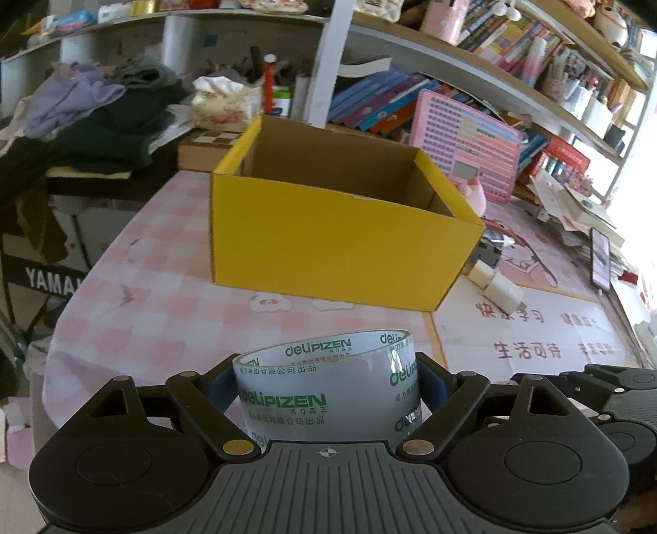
In three-dimensional space, how far apart are the box located at (341, 234) and the tape located at (329, 394)? Round it.
~18 cm

How far would I have to move to get from point (170, 385) to point (406, 322) in a straight line? Round it.
~26 cm

From the camera, how far is the tape located at (329, 394)? Round it.
~9 cm

How far does point (285, 231) lie from the point of view of this shot? Round it.
~25 cm

What distance separates point (524, 75) from point (167, 131)? Round it.
~84 cm

